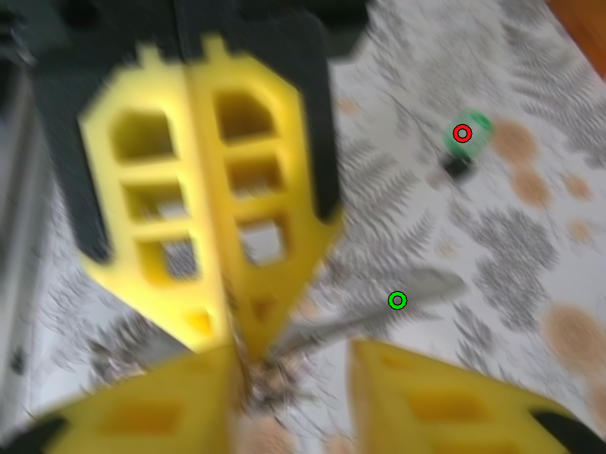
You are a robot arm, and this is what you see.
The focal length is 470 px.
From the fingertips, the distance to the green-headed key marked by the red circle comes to 29.5cm.
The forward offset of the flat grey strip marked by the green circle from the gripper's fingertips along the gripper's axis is 15.2cm.
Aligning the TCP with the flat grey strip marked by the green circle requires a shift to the right.
